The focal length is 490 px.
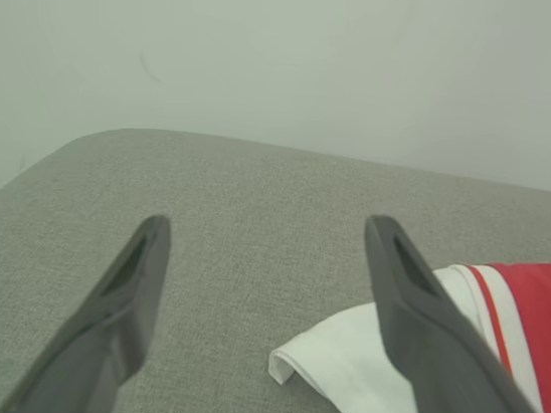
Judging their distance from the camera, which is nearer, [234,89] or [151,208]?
[151,208]

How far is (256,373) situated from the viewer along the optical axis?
0.780 feet

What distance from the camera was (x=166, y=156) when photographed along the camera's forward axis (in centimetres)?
43.7

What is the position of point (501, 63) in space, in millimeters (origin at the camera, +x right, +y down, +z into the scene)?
(248, -158, 539)

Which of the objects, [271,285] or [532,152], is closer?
[271,285]

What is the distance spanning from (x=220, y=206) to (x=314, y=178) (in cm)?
9.2

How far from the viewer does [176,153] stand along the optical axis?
0.45 m

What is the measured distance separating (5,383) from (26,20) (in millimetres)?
514

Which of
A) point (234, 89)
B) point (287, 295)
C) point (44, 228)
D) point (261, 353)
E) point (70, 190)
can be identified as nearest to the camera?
point (261, 353)

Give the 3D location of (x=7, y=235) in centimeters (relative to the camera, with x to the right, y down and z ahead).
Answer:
(-18.8, 2.0, 32.7)

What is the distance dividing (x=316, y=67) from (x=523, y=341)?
0.42m

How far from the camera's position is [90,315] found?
76 millimetres

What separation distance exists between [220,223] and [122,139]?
0.20m

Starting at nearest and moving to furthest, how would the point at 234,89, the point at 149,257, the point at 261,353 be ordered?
the point at 149,257
the point at 261,353
the point at 234,89

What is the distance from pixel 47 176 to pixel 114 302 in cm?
36.9

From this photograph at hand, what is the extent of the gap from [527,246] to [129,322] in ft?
1.12

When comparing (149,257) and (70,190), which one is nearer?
(149,257)

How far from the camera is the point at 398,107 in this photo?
57.6cm

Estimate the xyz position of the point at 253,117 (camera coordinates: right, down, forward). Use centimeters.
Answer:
(-2.9, -11.3, 60.5)

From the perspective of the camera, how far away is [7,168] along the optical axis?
2.259 feet

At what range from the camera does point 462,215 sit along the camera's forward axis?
381 mm

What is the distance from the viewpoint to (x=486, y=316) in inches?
8.69

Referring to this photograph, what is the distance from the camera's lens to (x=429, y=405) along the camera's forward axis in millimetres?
73
